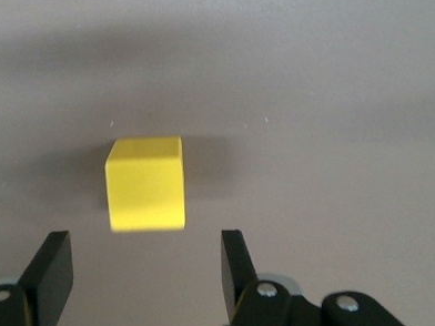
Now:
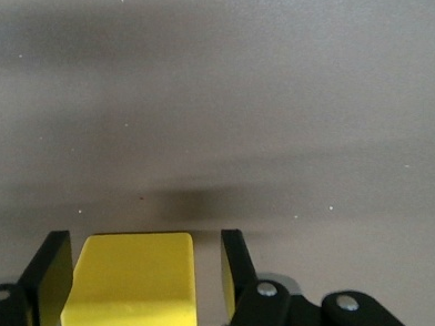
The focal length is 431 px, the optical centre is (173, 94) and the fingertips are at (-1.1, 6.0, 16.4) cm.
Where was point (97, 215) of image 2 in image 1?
[122, 127]
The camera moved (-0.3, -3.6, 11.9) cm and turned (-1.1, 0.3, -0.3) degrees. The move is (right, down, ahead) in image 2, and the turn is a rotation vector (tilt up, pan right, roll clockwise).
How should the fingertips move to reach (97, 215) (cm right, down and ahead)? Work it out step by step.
Match in image 1: (122, 127)
Lens distortion: small
With the camera's turn undone = (122, 127) rotated by (1.1, -0.3, 0.3) degrees = (120, 118)
Parallax in y = 118 - 215 = -97 px
Pixels from centre = 118 - 94 = 24 px
Depth = (focal length × move down - pixels from centre × move ahead) / parallax = (431 × (-3.6) - 24 × 11.9) / (-97) = (-1551.6 - 285.6) / (-97) = -1837.2 / (-97) = 18.9 cm
Right of the camera = (x - centre x) × depth / focal length = (97 - 173) × 18.9 / 431 = -3.3 cm
Down from the camera = (y - centre y) × depth / focal length = (215 - 94) × 18.9 / 431 = 5.3 cm
Offset = (right, down, depth) - fingertips = (-3.3, 5.3, 18.9) - (-1.1, 6.0, 16.4) = (-2.2, -0.7, 2.5) cm
Would closing now pinch that exact spot? no
